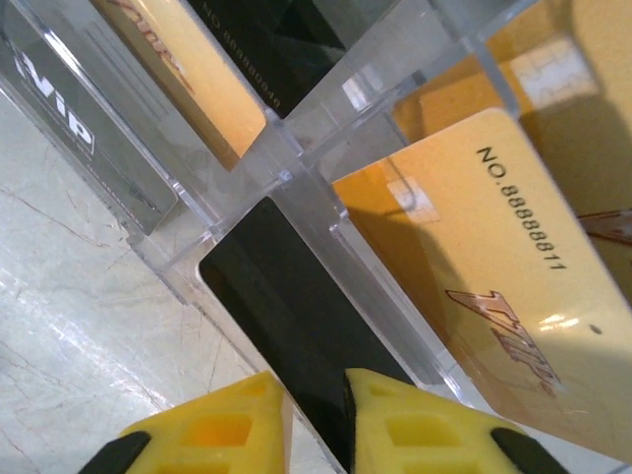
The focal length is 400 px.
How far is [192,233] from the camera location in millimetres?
145

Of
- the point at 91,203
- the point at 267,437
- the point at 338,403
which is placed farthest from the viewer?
the point at 91,203

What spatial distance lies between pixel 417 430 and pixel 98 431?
0.445 feet

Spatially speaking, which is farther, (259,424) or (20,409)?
(20,409)

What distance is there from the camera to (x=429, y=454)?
2.30 inches

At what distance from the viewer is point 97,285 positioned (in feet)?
0.47

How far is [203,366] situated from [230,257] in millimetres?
82

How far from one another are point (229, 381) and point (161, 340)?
0.101ft

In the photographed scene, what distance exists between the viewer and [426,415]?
0.07 meters

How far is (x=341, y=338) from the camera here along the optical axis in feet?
0.31

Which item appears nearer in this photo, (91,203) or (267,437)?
(267,437)

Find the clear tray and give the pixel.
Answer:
(297, 167)

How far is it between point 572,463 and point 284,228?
188 mm

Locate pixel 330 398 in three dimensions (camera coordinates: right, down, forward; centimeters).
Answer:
(0.3, 3.6, 8.8)

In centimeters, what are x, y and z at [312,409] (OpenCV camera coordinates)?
(-0.1, 3.8, 8.7)

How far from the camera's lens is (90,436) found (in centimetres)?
15.1

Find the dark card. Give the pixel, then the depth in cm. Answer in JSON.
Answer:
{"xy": [287, 309], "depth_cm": 9.0}

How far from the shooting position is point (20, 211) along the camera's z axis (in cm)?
13.6

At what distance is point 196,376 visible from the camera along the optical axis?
6.04 inches
